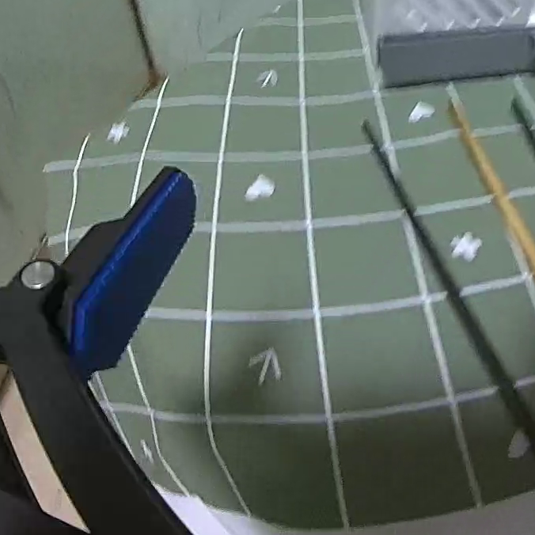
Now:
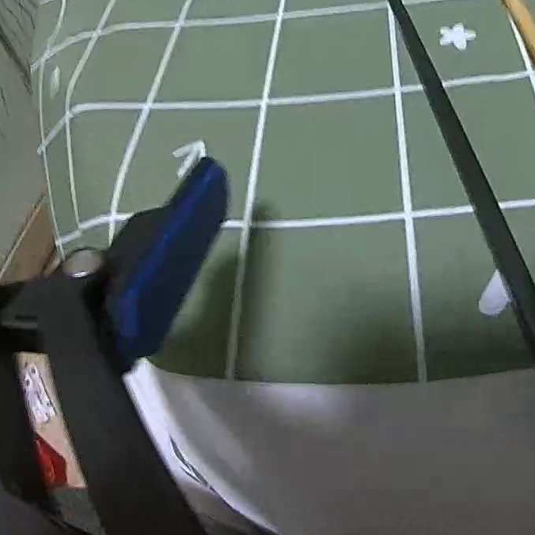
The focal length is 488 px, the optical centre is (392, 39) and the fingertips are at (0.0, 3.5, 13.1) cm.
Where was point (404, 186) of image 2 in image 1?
[445, 379]
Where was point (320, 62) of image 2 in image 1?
[354, 272]
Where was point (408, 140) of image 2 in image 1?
[442, 342]
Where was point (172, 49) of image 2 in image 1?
[214, 257]
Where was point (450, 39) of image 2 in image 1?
[461, 249]
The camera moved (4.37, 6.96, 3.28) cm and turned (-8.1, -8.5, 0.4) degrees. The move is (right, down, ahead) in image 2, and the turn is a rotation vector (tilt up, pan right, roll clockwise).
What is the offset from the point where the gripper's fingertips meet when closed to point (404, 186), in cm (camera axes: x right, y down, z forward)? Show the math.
Match in image 1: (445, 379)
Lens distortion: too large to triangulate
Depth ≈ 14.3 cm
Right of the camera ≈ 0.4 cm
Down from the camera ≈ 4.5 cm
From the fingertips = (right, down, depth) − fingertips = (0.4, 4.5, 14.3) − (0.0, 3.5, 13.1) = (0.4, 1.0, 1.2) cm
Between the fingers? maybe
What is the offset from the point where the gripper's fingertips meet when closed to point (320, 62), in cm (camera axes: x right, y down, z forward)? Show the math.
Match in image 1: (354, 272)
Lens distortion: too large to triangulate
Depth ≈ 18.7 cm
Right of the camera = (x − centre x) × depth / focal length = (320 − 392) × 18.7 / 488 = -2.8 cm
Down from the camera = (y − centre y) × depth / focal length = (62 − 39) × 18.7 / 488 = 0.9 cm
From the fingertips = (right, down, depth) − fingertips = (-2.8, 0.9, 18.7) − (0.0, 3.5, 13.1) = (-2.8, -2.6, 5.6) cm
Between the fingers? no
